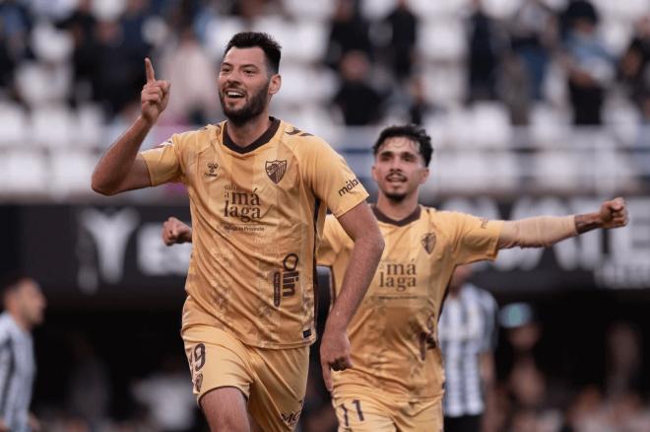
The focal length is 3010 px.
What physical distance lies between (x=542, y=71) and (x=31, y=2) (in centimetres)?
669

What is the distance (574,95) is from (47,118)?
6.45 m

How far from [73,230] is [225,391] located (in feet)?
56.9

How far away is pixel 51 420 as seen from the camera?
39375 mm

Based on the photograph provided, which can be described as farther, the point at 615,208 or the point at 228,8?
the point at 228,8

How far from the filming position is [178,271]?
32281 millimetres

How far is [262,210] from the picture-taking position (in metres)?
15.4

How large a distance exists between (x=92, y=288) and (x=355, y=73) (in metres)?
4.88

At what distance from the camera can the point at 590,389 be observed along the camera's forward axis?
36.7m

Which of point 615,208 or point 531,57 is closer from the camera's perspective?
point 615,208

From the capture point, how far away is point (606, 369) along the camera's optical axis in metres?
40.0

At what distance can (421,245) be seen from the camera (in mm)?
18297

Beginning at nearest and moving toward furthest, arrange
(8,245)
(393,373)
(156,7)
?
1. (393,373)
2. (8,245)
3. (156,7)

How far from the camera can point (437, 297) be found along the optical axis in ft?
60.3

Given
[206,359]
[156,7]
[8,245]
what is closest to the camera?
[206,359]

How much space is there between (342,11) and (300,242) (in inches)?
850

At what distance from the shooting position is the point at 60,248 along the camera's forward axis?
32062 millimetres

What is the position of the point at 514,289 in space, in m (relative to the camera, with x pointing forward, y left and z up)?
(33.87, -2.13, -0.83)

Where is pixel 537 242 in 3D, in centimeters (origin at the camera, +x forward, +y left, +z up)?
(1775, -125, -15)

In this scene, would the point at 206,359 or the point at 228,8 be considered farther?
the point at 228,8

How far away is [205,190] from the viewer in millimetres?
15562

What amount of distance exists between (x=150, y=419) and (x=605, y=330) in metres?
6.17

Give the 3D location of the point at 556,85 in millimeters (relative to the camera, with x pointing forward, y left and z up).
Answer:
(39625, -3055, 1719)
